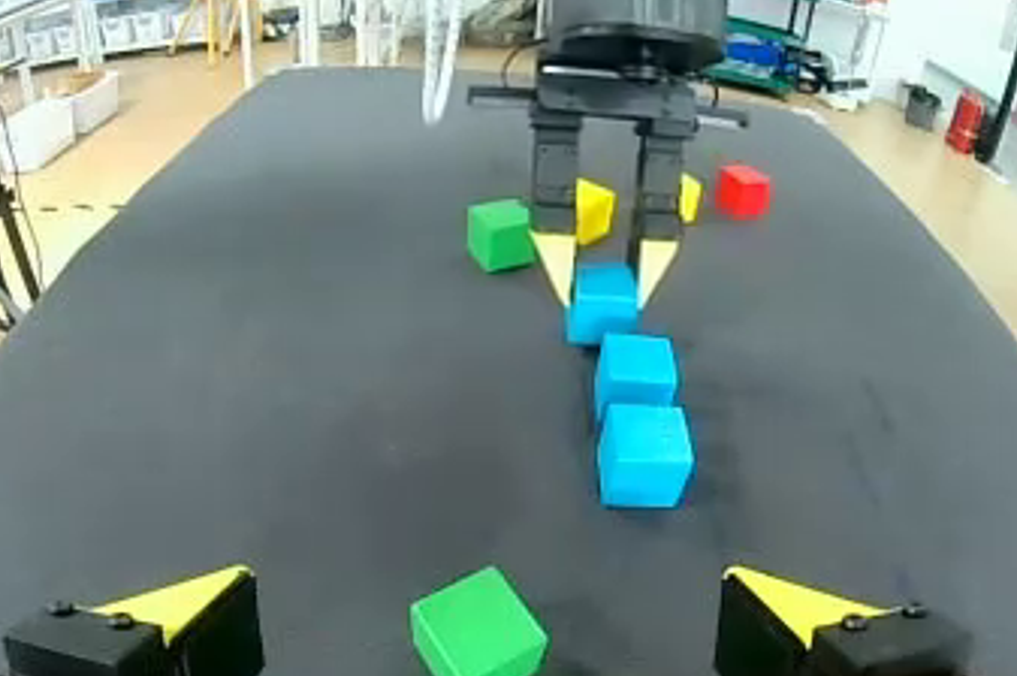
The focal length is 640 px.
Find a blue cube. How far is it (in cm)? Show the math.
Location: (644, 439)
Edge pixels: (645, 408), (645, 505)
Size in pixels = 505 - 408 = 97 px
True size ≈ 3.8 cm
Distance = focal length * true size / size in pixels = 640 * 3.8 / 97 = 25.1 cm
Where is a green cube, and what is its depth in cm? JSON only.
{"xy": [475, 632], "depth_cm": 17.0}
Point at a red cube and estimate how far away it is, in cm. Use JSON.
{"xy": [743, 188], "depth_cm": 44.2}
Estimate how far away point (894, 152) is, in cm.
315.8
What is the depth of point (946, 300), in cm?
39.8
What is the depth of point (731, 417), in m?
0.291
